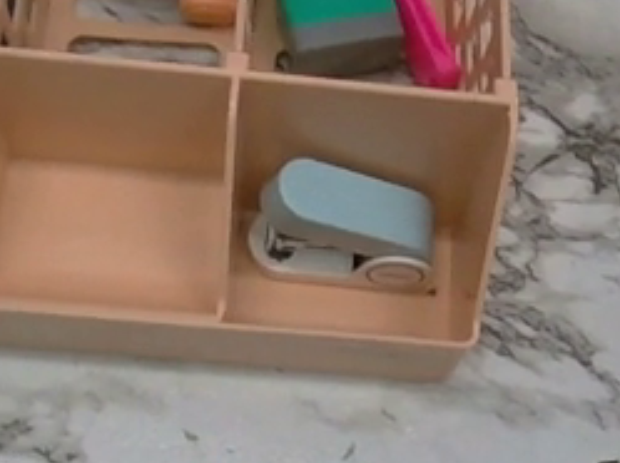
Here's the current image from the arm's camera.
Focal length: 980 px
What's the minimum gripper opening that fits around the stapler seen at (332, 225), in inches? 2.4in
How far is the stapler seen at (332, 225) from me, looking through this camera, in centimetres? 31.7cm
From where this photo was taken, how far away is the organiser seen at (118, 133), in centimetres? 31.5cm
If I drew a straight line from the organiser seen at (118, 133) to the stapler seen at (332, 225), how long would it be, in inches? 3.0in
